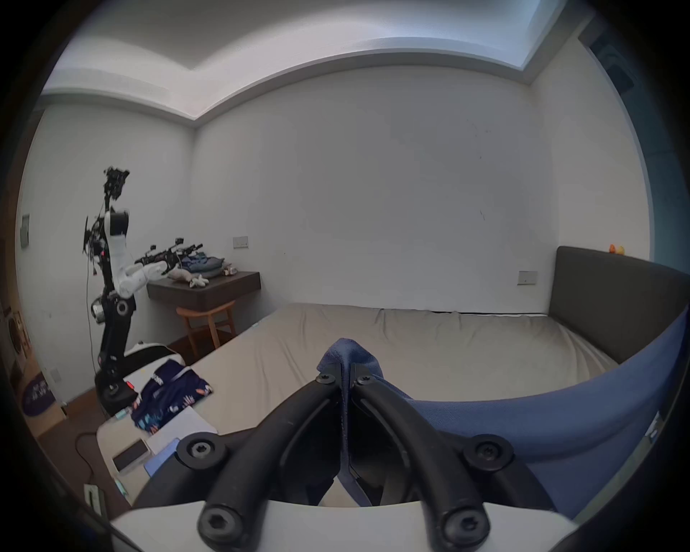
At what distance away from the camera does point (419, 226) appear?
1.165 metres

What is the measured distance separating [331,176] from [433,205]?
67.3 centimetres

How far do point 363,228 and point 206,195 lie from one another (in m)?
1.518

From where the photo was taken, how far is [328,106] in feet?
3.683

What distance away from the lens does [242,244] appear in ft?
4.975

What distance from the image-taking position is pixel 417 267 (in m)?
1.215

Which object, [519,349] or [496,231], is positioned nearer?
[519,349]

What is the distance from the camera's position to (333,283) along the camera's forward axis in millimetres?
1375

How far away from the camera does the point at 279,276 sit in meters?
1.477

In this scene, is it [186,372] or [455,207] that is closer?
[186,372]

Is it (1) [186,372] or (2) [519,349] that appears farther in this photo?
(2) [519,349]

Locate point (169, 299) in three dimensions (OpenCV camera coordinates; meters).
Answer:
(-1.264, 0.159, 1.106)

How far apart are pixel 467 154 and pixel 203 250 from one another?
2.287 meters

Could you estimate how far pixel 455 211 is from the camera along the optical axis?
1.087 meters

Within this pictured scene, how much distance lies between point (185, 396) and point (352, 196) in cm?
130.8

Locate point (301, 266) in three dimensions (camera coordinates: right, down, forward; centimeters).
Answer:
(-30.8, -7.4, 141.2)

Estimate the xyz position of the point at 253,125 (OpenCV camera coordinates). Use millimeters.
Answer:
(-765, -1260, 1282)

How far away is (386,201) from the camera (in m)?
1.181

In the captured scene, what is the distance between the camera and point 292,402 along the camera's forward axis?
70 millimetres

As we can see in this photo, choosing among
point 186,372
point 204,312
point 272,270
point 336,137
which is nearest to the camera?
point 186,372

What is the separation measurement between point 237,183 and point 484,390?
199.1 cm

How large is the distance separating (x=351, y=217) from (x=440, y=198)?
56.5cm

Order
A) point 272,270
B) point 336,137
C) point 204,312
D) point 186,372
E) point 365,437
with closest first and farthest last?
point 365,437, point 186,372, point 204,312, point 336,137, point 272,270
